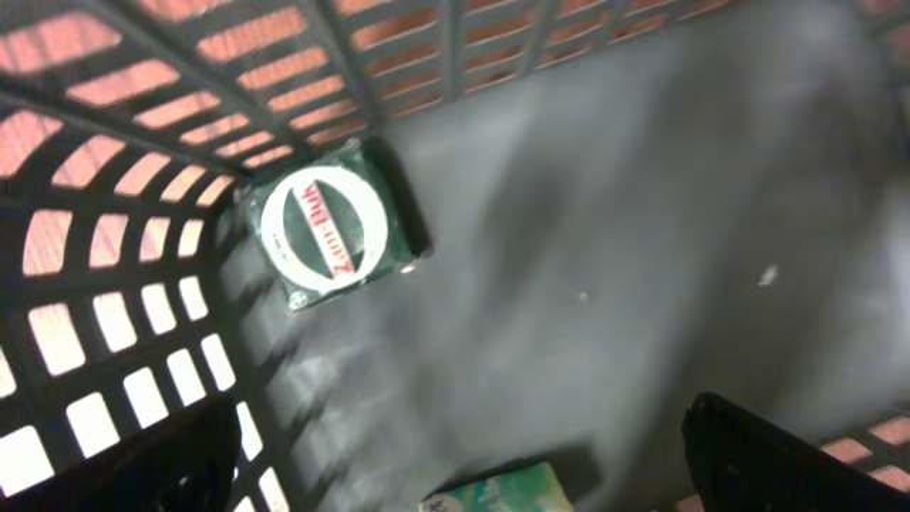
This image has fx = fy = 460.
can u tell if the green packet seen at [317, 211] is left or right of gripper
left
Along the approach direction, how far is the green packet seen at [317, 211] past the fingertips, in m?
approx. 0.124 meters
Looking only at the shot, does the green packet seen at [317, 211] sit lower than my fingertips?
no
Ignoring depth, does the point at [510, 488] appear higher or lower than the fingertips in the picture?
lower
